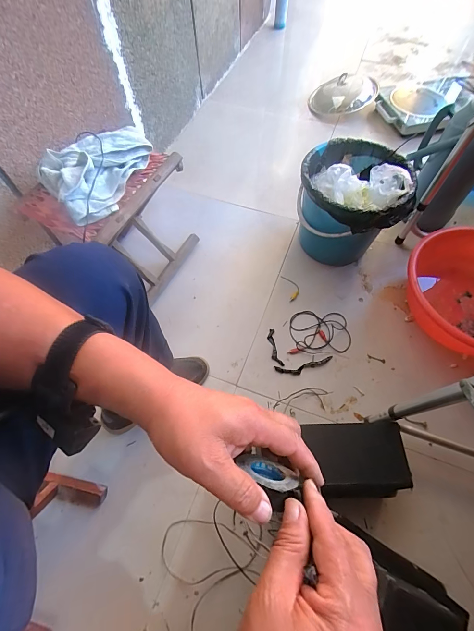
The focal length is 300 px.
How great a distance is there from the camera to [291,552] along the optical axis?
0.666 ft

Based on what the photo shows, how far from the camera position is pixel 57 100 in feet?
2.383

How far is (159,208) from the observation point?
1065 mm

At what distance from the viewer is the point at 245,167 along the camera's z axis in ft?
4.175

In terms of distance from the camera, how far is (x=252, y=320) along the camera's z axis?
0.836 m

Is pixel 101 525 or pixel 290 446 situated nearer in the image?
pixel 290 446

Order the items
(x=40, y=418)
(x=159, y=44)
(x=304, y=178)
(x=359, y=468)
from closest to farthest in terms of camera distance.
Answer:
(x=40, y=418) < (x=359, y=468) < (x=304, y=178) < (x=159, y=44)

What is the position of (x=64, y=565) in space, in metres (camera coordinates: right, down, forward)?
(-0.342, 0.498, 0.601)

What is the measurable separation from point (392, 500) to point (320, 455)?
0.777ft

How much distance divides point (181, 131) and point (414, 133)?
0.859 m

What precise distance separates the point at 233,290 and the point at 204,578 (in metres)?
0.651

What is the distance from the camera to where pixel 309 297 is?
2.839 feet

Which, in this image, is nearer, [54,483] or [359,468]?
[359,468]

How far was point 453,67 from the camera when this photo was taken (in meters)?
1.311

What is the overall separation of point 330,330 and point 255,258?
30.8 centimetres

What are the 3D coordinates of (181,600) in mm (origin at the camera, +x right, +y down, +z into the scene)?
(-103, 531, 563)

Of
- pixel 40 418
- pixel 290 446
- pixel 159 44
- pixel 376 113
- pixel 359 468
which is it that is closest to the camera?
pixel 290 446

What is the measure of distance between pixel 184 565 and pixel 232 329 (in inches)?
20.43

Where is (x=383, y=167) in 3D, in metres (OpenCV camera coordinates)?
(0.337, -0.341, 0.696)

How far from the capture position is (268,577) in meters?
0.192

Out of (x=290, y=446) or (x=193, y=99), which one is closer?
(x=290, y=446)

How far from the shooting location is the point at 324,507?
8.66 inches

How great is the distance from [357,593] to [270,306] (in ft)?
2.294
